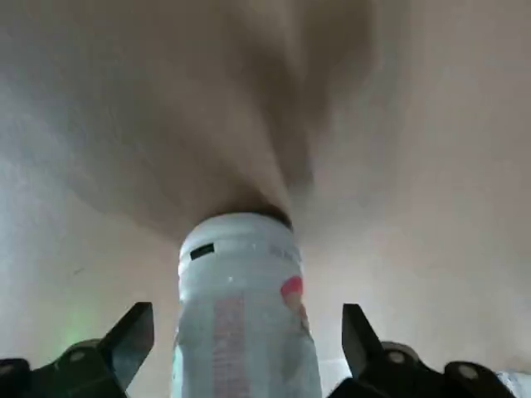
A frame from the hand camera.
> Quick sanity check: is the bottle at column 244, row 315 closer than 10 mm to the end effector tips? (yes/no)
no
